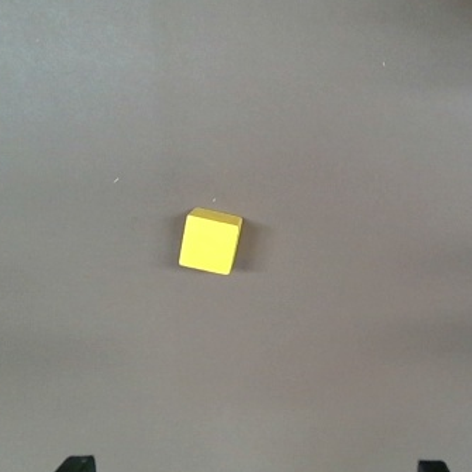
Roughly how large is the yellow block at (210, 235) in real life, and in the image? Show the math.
True span ≈ 5.7 cm
Opposite edges: (203, 269), (216, 211)
Apparent span = sqrt((216 - 203)^2 + (269 - 211)^2) = 59 px
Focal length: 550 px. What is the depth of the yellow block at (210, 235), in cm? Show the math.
Distance from the camera = focal length * true span / apparent span = 550 * 5.7 / 59 = 53.1 cm
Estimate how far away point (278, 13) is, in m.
0.503
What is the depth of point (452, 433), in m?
0.617
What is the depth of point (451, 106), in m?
0.525
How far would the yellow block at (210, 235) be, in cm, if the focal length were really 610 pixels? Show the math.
Distance from the camera = focal length * true span / apparent span = 610 * 5.7 / 59 = 58.9 cm
